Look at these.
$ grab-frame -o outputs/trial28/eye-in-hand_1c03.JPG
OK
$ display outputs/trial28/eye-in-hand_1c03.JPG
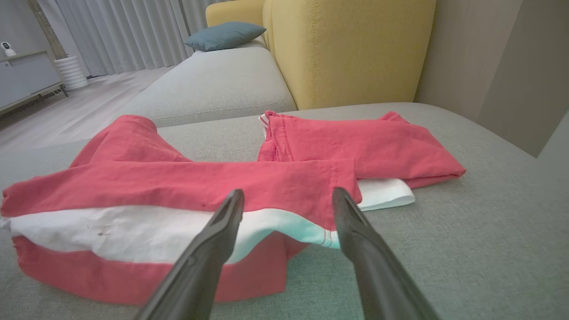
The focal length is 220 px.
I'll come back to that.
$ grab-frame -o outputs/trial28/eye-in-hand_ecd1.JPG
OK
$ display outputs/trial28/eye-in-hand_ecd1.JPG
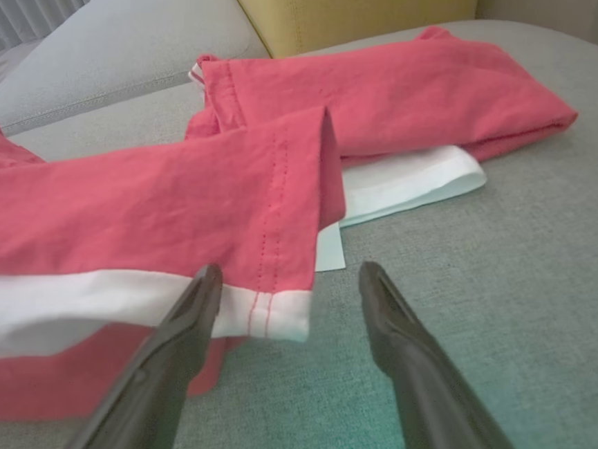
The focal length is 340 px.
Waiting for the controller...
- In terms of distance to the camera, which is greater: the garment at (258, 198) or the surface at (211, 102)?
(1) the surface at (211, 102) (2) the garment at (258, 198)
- 1
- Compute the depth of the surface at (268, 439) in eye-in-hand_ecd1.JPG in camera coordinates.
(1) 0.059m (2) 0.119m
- 2
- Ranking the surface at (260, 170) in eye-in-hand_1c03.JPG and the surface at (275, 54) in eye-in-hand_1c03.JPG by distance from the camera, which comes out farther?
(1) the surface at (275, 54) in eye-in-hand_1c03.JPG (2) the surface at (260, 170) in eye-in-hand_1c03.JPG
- 1
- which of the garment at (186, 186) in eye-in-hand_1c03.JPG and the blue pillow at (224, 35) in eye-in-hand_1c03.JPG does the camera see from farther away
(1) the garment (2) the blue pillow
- 2
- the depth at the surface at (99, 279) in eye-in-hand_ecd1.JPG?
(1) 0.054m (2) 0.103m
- 2
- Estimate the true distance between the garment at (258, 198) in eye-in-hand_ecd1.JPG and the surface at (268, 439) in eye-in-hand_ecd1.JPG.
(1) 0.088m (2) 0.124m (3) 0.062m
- 1
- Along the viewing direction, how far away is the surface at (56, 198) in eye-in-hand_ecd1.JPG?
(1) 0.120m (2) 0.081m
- 1
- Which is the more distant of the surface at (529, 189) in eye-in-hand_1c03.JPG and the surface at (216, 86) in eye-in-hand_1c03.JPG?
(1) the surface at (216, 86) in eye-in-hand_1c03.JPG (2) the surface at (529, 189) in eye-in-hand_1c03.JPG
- 1
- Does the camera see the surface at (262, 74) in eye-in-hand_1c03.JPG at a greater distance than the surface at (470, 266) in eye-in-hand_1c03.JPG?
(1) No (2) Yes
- 2
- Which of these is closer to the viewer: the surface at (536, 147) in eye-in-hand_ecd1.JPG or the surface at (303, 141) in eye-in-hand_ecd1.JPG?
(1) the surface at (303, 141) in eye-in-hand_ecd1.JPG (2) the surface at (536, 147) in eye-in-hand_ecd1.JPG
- 1
